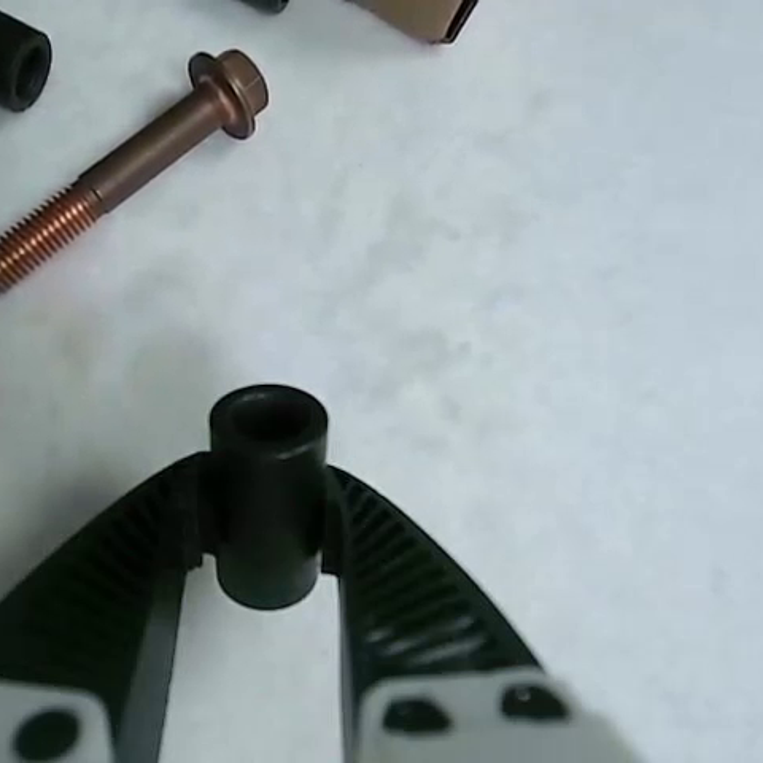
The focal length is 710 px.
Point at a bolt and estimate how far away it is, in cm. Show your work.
Position in the image: (229, 94)
Edge pixels: (20, 280), (255, 66)
Size in the image = √((255 − 20)² + (280 − 66)²) = 318 px
True size ≈ 6.9 cm
Depth = focal length × true size ÷ size in the image = 710 × 6.9 ÷ 318 = 15.4 cm
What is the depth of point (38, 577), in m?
0.10
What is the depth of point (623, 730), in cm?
15.0
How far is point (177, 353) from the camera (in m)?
0.15
